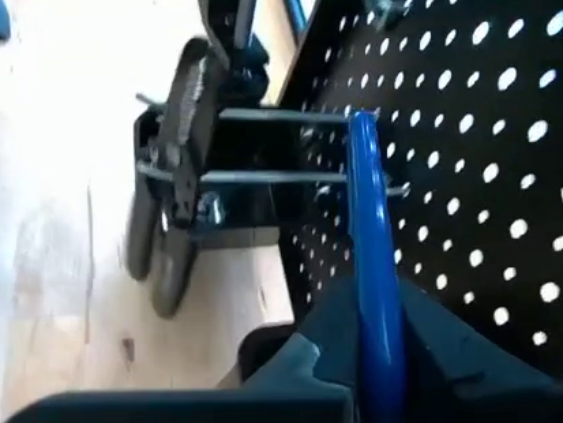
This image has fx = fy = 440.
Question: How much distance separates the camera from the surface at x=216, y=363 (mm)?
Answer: about 330 millimetres

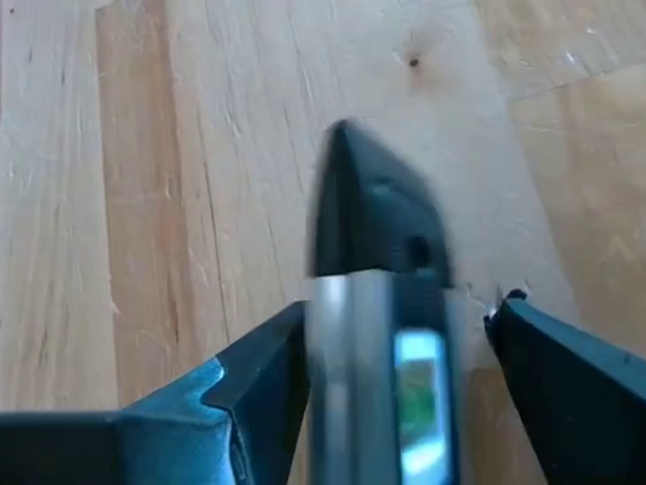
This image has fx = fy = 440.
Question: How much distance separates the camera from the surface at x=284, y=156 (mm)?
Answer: about 131 millimetres

